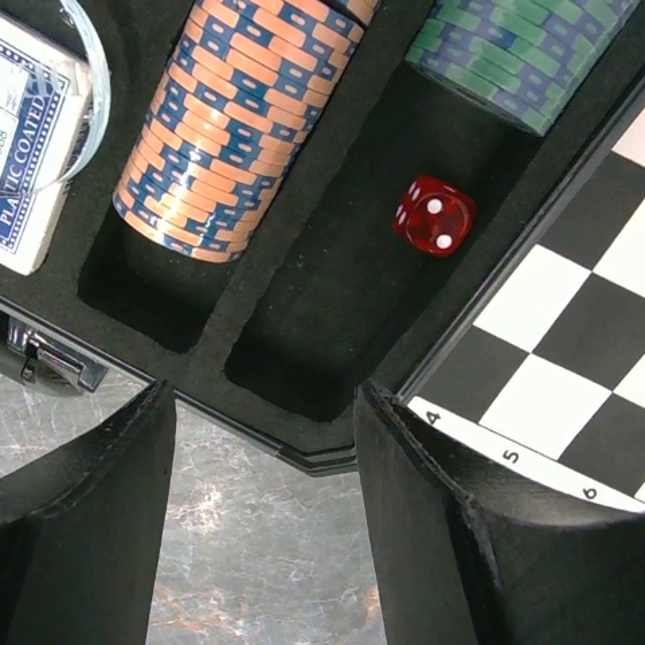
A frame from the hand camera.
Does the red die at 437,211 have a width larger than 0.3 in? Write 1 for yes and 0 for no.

1

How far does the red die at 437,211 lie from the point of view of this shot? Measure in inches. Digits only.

6.4

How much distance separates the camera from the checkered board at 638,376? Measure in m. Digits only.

0.222

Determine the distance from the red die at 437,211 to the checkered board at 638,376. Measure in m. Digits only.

0.123

